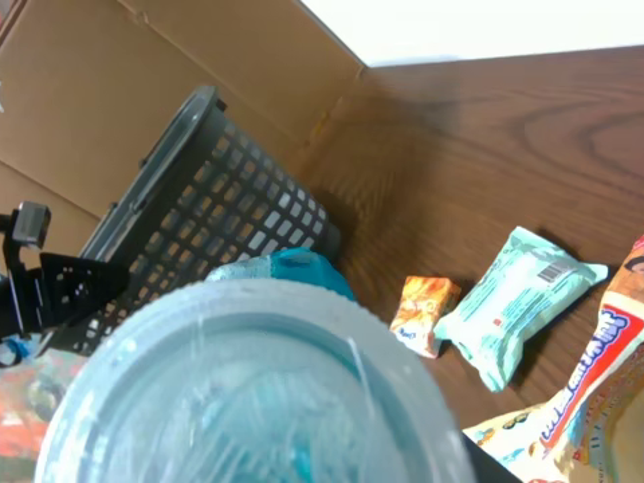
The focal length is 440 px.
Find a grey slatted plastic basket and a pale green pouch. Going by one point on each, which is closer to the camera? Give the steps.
Grey slatted plastic basket: pixel (215, 208), depth ≈ 54.7 cm
Pale green pouch: pixel (533, 281), depth ≈ 33.6 cm
Compare the depths: 33.6 < 54.7
Closer: pale green pouch
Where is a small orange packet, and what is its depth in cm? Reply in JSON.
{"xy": [430, 294], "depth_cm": 41.7}
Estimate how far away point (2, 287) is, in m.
0.398
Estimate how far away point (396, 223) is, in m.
0.564
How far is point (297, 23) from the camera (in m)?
0.872
